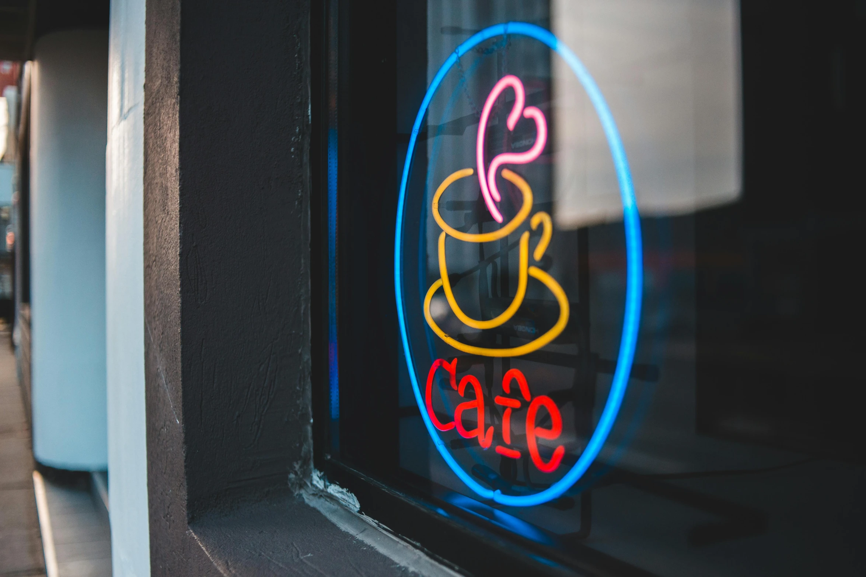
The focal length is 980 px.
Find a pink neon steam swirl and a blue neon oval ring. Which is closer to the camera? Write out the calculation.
Pink neon steam swirl: at (506, 156), depth ≈ 161.8 cm
Blue neon oval ring: at (629, 253), depth ≈ 140.0 cm
Comparison: 140.0 < 161.8
Closer: blue neon oval ring
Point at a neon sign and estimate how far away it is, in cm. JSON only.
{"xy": [526, 271], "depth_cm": 159.2}
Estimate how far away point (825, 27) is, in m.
1.164
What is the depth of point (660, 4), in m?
1.409
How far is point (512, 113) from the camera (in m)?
1.607
